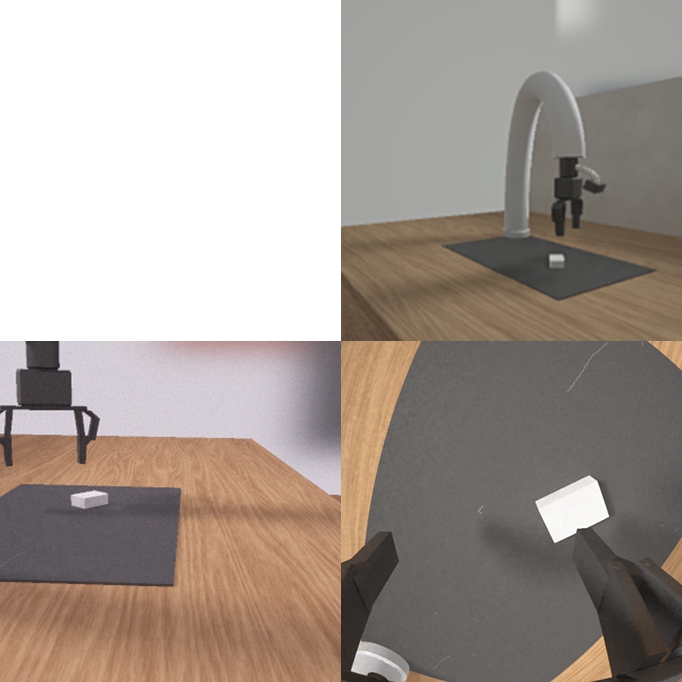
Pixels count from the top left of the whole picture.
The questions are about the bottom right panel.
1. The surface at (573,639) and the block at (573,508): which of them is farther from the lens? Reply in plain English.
Comparing how far the surface at (573,639) and the block at (573,508) are from the camera, the farther is the surface at (573,639).
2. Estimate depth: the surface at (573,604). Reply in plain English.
The camera is separated from the surface at (573,604) by 22.8 cm.
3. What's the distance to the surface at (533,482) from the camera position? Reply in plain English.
The range from the camera to the surface at (533,482) is 17.5 cm.
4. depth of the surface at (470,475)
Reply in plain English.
The surface at (470,475) is at a depth of 17.1 cm.
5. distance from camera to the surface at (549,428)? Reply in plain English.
The surface at (549,428) has a depth from the camera of 16.0 cm.
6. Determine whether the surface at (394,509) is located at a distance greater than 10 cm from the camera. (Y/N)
Y
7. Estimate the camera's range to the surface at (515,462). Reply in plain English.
The surface at (515,462) is at a depth of 16.9 cm.
